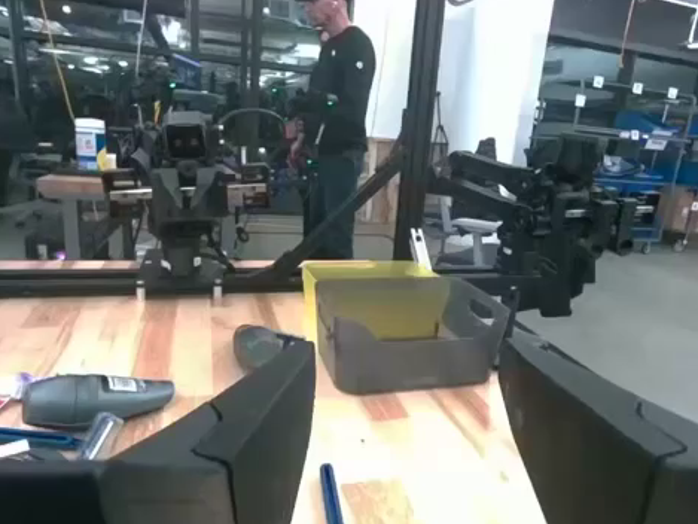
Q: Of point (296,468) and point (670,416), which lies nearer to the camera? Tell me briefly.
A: Point (670,416).
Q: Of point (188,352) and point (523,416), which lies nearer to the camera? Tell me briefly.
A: Point (523,416).
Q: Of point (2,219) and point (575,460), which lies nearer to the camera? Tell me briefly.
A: Point (575,460).
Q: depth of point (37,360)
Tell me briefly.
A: 512 millimetres or so.
